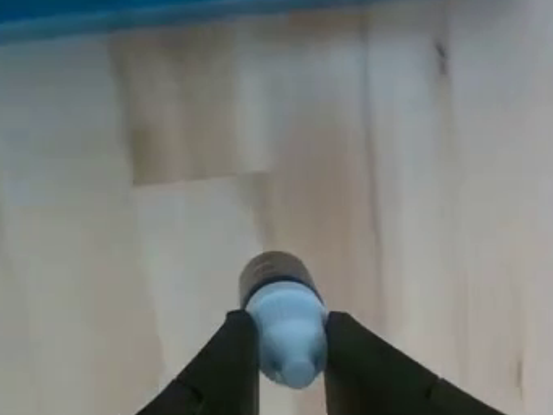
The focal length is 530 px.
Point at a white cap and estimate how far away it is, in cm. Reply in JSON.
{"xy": [286, 305], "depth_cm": 10.8}
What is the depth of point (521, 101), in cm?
17.2
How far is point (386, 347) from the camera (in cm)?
8.7
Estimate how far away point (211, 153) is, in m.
0.169
